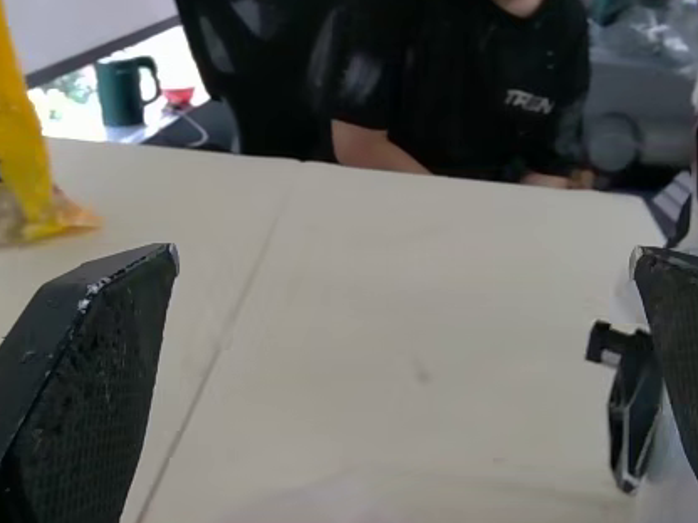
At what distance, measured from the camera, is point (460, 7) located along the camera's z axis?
89.4 centimetres

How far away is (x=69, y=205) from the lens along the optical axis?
1.881 feet

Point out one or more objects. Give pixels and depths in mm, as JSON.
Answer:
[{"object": "black shirt", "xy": [489, 66], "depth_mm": 928}]

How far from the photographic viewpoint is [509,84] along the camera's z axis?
3.092ft

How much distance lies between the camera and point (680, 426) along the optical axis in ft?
0.301

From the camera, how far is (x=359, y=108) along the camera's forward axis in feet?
3.074

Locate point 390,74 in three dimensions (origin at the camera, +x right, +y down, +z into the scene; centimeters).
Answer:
(5.8, -26.5, 92.3)

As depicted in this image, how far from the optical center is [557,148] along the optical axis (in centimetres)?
102.5

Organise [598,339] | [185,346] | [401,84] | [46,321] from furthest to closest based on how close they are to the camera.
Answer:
1. [401,84]
2. [185,346]
3. [598,339]
4. [46,321]

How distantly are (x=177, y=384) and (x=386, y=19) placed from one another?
2.112ft

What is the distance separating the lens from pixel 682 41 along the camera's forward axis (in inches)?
55.55

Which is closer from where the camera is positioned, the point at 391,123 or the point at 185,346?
the point at 185,346

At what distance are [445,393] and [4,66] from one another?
0.401 meters

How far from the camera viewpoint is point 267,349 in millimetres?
470

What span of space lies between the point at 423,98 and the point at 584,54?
0.857ft

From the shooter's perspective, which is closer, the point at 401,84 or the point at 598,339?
the point at 598,339

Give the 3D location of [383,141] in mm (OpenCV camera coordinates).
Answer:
(50, -177, 967)

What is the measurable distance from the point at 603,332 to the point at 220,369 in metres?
0.299
